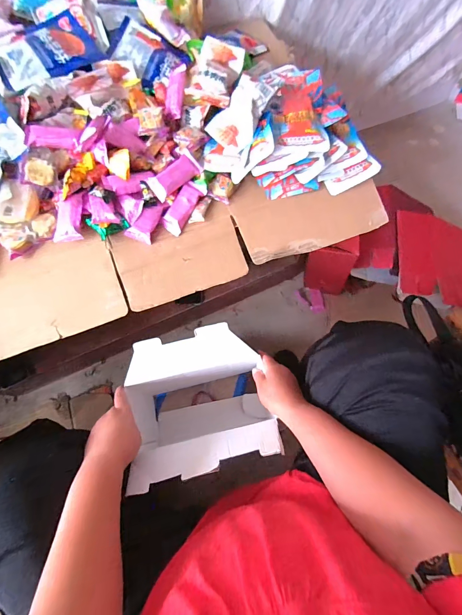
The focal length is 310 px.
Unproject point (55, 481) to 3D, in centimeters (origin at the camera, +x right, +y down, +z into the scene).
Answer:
(-24.9, 24.8, 43.5)

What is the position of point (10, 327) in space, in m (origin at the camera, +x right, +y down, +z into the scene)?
(-0.364, 0.033, 0.508)

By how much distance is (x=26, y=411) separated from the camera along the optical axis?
0.904 metres

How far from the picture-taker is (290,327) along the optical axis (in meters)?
1.021

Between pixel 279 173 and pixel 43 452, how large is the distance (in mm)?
584

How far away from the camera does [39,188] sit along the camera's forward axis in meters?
0.532

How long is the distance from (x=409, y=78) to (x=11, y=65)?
3.992ft

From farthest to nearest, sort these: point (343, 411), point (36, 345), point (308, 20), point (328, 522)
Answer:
point (308, 20) > point (36, 345) > point (343, 411) > point (328, 522)

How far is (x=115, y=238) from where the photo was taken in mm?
535

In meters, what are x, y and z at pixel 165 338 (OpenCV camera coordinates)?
(-0.213, 0.102, 1.004)

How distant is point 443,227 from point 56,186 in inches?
40.17

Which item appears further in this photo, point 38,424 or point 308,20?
point 308,20

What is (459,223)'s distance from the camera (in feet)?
3.934

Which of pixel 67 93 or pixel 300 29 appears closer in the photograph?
pixel 67 93

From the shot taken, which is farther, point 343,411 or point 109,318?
point 109,318

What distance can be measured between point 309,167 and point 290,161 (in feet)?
0.140

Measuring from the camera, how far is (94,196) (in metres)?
0.513

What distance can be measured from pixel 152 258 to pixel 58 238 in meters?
0.153

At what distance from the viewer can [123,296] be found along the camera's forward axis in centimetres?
53.1

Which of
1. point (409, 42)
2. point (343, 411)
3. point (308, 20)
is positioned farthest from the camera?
point (409, 42)

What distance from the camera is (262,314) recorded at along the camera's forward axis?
1032 millimetres

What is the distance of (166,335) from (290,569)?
0.779m

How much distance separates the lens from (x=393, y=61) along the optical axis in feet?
3.277
